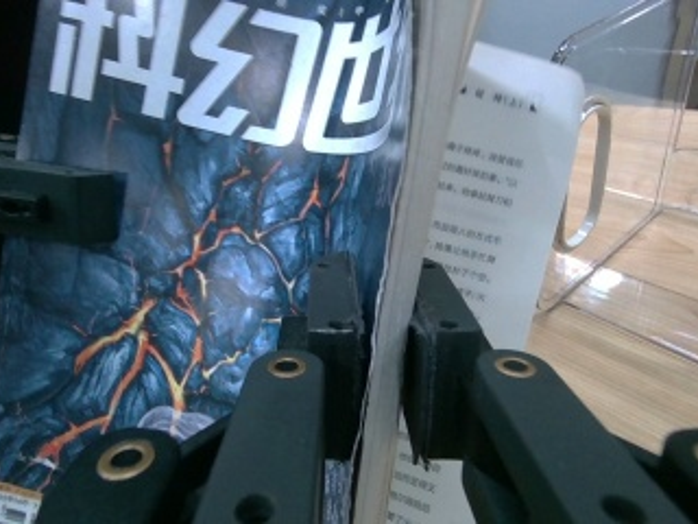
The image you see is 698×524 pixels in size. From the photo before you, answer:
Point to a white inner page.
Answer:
(491,208)

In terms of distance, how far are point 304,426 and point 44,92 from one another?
153 millimetres

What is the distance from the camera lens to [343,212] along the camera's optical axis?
127 millimetres

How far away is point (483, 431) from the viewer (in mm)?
71

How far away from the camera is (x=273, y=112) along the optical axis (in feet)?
0.437

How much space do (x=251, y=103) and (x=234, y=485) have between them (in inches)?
4.35

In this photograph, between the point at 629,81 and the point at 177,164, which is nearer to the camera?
the point at 177,164

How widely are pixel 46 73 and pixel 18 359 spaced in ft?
0.327

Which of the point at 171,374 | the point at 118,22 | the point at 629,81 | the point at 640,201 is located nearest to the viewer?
the point at 118,22

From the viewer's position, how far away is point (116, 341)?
0.529ft

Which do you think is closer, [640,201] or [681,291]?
[681,291]

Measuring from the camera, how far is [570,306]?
269mm

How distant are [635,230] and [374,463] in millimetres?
287

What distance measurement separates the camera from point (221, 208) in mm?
143

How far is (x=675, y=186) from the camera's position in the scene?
33.2cm

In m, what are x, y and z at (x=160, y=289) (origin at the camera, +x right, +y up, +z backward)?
(-0.063, -0.009, -0.154)

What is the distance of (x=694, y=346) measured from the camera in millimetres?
233

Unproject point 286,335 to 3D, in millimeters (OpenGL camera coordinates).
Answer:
(-11, -13, -86)
